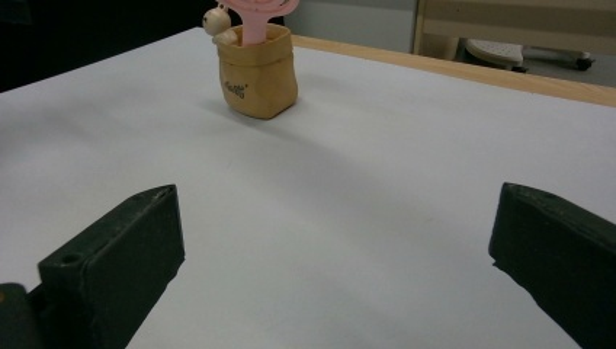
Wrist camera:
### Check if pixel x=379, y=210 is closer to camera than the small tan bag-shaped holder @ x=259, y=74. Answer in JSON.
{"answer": true}

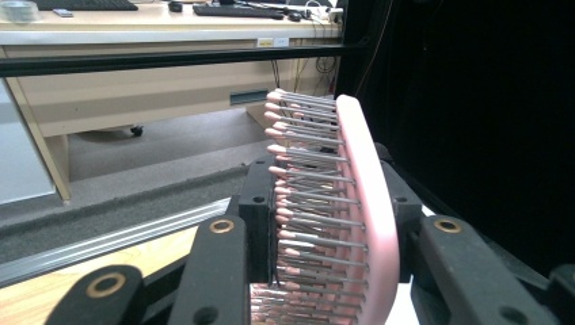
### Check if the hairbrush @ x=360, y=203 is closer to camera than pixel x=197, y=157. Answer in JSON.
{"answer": true}

